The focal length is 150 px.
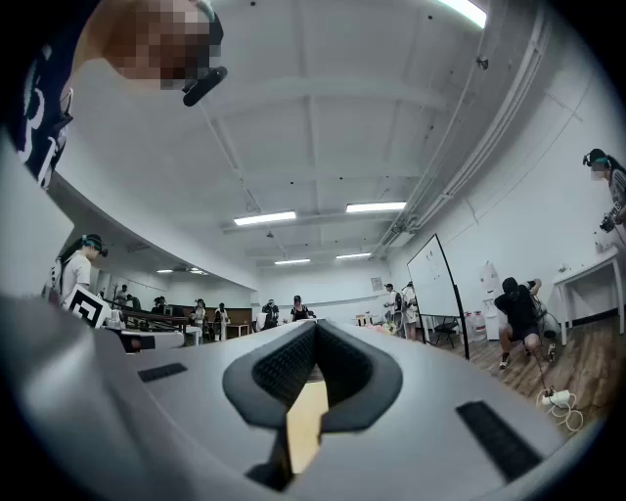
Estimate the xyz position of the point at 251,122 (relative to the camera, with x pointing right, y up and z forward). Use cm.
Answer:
(-109.4, 214.1, 195.7)

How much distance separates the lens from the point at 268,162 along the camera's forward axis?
271.3cm

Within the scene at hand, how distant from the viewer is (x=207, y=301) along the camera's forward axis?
5639mm

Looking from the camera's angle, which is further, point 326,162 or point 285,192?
point 285,192

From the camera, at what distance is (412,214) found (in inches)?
140.78

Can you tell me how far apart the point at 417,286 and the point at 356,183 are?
2576 mm

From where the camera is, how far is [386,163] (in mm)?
2875

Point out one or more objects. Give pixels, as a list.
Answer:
- yellow tabletop [303,426]

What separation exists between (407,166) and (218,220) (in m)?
5.261

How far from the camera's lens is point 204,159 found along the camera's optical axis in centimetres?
231.3

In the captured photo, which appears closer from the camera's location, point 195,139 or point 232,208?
point 195,139

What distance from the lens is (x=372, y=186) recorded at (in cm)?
339.9

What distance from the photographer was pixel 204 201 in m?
3.219

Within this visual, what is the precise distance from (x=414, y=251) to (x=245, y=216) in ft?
16.488

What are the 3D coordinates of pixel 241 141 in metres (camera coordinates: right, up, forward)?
(-1.388, 1.983, 2.219)

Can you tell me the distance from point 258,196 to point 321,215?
1708 mm

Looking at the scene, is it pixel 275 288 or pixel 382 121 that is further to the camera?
pixel 275 288

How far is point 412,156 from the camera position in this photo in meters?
2.636
